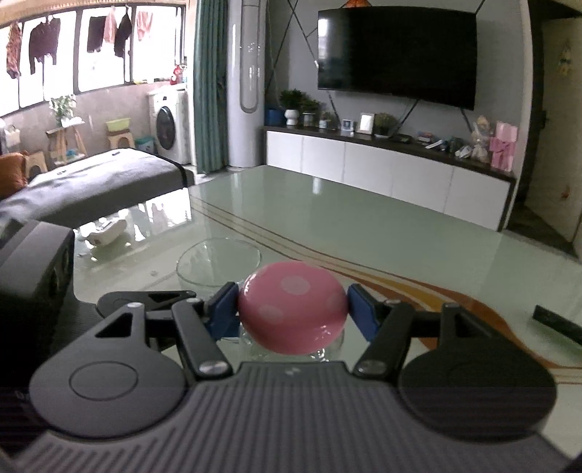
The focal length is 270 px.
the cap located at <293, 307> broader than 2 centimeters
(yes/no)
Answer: Yes.
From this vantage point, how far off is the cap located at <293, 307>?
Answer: Around 11.9 centimeters.
